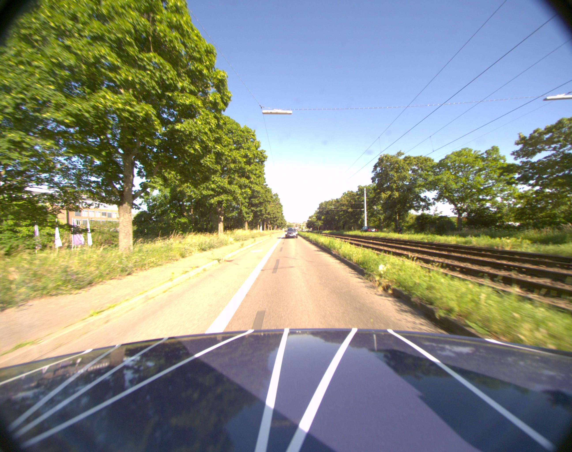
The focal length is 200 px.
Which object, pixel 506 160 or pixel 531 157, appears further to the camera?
pixel 506 160

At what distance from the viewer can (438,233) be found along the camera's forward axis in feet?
78.4

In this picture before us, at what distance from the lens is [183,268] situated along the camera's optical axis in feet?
26.3

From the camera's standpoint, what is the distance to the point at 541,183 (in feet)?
62.3

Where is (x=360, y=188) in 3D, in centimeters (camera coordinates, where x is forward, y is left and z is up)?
(5191, -1885, 1022)

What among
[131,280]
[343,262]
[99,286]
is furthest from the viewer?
[343,262]

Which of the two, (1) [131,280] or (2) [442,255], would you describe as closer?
(1) [131,280]

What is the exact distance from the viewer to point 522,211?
22091 millimetres

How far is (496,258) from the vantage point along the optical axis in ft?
27.5

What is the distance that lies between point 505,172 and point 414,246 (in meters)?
14.5

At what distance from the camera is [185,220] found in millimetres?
22938

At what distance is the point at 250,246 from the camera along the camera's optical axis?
17.1m

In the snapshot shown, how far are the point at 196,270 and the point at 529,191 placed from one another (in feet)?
122

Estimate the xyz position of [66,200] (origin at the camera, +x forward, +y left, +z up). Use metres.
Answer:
(9.90, 10.88, 1.38)

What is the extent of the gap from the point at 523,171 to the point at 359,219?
3415 centimetres

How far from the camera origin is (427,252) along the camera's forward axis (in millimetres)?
10187

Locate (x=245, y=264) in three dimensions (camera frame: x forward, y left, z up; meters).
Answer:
(9.29, 1.93, -1.68)

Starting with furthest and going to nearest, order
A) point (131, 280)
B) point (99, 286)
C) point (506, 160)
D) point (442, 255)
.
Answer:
point (506, 160)
point (442, 255)
point (131, 280)
point (99, 286)

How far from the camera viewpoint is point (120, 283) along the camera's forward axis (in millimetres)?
5883

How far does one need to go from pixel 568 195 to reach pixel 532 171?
6743 millimetres

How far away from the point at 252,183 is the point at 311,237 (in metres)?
8.43

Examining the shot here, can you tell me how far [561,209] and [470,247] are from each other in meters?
19.9

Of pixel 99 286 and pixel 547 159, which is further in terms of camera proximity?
pixel 547 159
